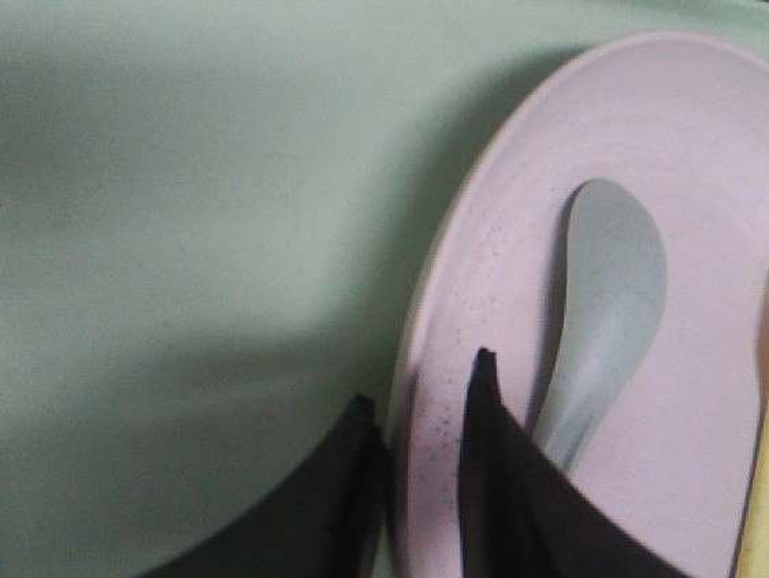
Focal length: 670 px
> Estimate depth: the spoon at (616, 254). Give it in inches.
The spoon at (616, 254) sits about 7.2 in away.
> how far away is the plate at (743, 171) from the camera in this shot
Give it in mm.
It's 226 mm away.
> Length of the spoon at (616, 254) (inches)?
Around 2.8 in long.
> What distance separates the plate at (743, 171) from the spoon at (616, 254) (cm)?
The distance is about 7.6 cm.
